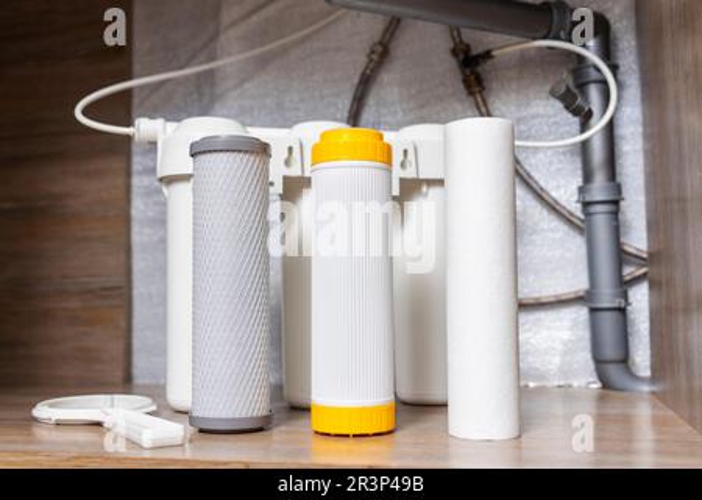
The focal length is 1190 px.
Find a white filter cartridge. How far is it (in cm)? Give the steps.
Pixel: (482, 282)
Edge pixels: (479, 119), (482, 438)
Size in pixels = sqrt((482 - 479)^2 + (438 - 119)^2) = 319 px
True size ≈ 25.6 cm
Depth = focal length * true size / size in pixels = 1190 * 25.6 / 319 = 95.5 cm
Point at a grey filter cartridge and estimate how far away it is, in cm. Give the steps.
Pixel: (231, 283)
Edge pixels: (228, 136), (231, 430)
Size in pixels = sqrt((231 - 228)^2 + (430 - 136)^2) = 294 px
True size ≈ 24.2 cm
Depth = focal length * true size / size in pixels = 1190 * 24.2 / 294 = 98.0 cm
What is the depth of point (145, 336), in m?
1.434
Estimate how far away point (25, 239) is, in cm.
145.2
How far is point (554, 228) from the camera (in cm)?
133.4
